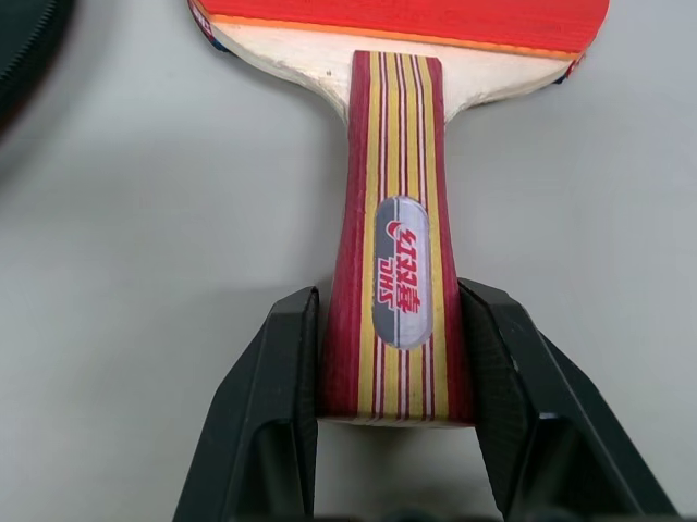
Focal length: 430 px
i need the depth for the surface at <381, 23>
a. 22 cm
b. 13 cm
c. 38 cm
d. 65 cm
b.
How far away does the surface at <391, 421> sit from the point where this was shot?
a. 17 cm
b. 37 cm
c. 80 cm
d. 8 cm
d.
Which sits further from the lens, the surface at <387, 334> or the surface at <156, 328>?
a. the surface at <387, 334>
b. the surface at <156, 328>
b.
